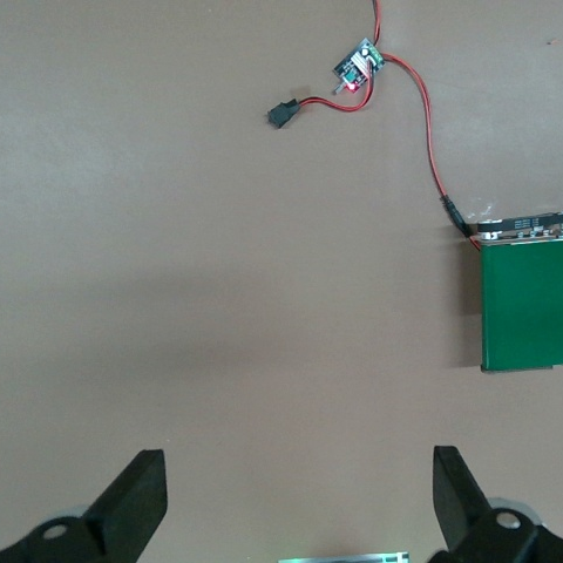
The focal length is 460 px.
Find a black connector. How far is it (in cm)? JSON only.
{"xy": [278, 116], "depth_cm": 52.6}
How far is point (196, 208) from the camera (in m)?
0.559
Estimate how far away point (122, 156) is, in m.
0.546
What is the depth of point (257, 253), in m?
0.573
